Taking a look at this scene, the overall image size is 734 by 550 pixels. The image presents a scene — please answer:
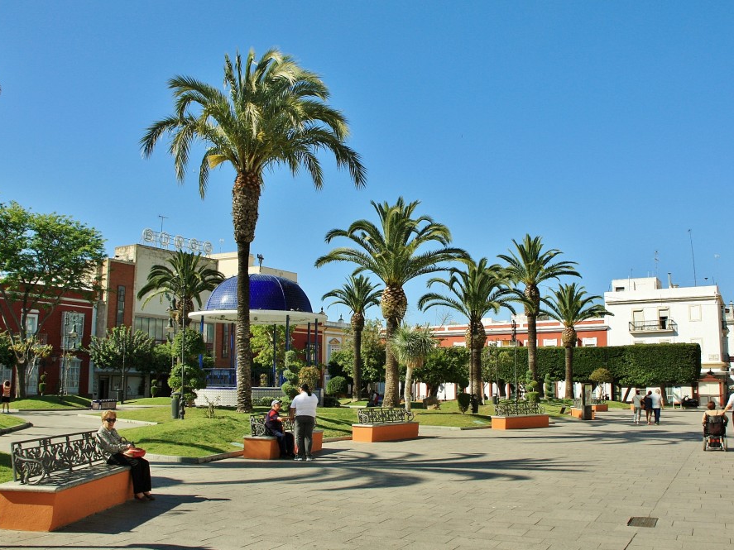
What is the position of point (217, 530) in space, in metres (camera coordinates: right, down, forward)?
(-1.61, 2.75, 7.86)

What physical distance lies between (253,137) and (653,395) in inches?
780

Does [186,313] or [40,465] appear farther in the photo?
[186,313]

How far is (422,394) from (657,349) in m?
27.8

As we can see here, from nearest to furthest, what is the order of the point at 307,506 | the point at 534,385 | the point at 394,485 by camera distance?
the point at 307,506
the point at 394,485
the point at 534,385

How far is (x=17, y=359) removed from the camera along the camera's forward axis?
127 feet

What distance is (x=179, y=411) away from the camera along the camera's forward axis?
21.8 metres

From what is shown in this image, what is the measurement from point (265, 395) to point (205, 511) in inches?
1012

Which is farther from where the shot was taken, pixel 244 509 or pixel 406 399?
pixel 406 399

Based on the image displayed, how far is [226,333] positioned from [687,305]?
142ft

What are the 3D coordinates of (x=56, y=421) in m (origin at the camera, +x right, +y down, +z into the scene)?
(-10.54, 4.98, 25.02)

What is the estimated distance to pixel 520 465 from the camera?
46.9 feet

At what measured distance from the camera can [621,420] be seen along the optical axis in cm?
3327

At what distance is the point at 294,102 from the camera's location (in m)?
20.5

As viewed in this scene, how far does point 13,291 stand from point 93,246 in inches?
190

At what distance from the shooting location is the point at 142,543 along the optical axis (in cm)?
728

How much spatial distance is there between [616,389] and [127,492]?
5897 centimetres

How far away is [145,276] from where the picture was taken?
58.3 m

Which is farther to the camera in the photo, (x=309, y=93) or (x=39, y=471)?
(x=309, y=93)

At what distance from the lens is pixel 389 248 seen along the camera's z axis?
28361mm

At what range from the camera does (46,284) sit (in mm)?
40734

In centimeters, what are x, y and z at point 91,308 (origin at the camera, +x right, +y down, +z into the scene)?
(-2003, 241, 5347)

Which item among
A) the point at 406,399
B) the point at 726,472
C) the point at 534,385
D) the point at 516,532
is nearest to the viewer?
the point at 516,532
